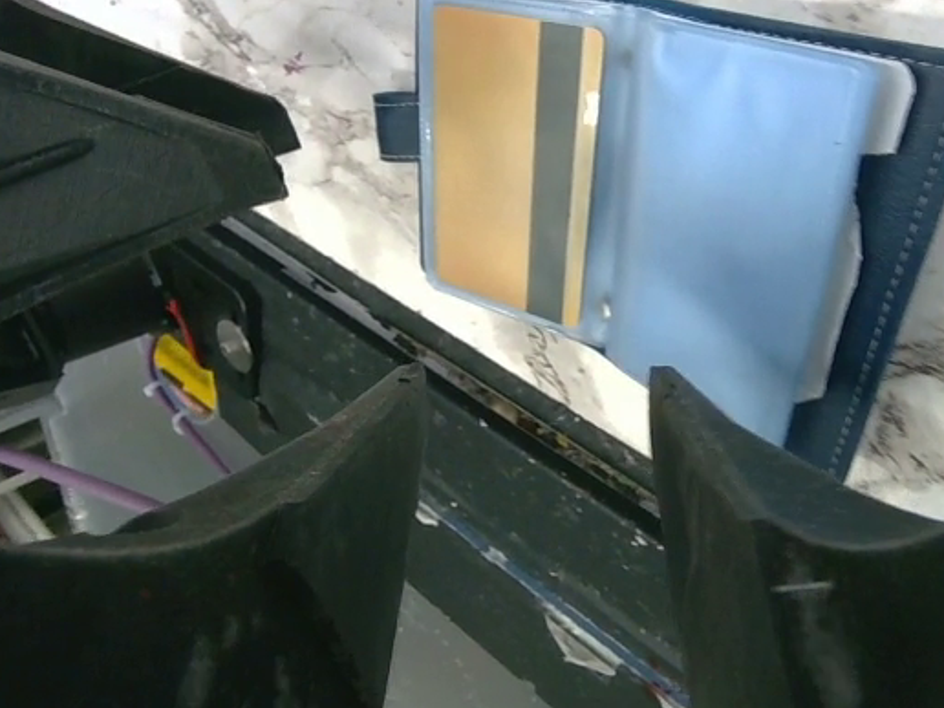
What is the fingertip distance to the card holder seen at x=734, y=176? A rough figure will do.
Approximately 61mm.
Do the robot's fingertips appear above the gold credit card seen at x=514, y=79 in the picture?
No.
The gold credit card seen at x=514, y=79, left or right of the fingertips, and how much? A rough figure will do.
Left by 7mm.
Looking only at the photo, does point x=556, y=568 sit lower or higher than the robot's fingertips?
Lower.
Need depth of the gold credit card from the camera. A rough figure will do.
Approximately 193mm.
